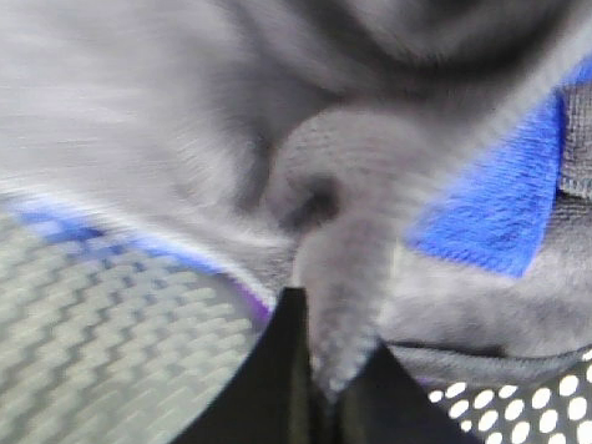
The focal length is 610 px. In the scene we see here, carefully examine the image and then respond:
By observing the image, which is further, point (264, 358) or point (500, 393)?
point (500, 393)

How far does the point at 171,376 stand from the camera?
21.8 cm

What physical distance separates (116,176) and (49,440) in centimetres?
8.2

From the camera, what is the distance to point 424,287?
0.216 m

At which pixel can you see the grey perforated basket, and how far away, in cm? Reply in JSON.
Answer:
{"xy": [69, 349], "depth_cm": 20.2}

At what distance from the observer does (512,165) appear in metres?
0.176

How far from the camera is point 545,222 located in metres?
0.181

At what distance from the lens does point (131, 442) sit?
0.652ft

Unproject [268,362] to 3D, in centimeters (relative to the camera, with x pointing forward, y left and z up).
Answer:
(9.0, 0.4, -2.0)

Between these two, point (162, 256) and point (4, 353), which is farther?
point (162, 256)

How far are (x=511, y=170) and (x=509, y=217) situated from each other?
1.5 cm

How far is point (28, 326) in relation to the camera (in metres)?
0.197

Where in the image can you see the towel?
(168,86)

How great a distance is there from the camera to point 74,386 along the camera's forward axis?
0.197m

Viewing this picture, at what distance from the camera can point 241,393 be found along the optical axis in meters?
0.083

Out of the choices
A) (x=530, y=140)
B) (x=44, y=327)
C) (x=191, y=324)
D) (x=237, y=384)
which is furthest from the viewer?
(x=191, y=324)

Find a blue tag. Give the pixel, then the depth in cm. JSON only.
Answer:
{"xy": [497, 205], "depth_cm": 18.3}

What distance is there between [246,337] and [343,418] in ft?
0.540

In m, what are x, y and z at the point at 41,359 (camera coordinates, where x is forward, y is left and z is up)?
(0.195, 0.077, -0.041)

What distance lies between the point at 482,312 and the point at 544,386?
0.033 meters
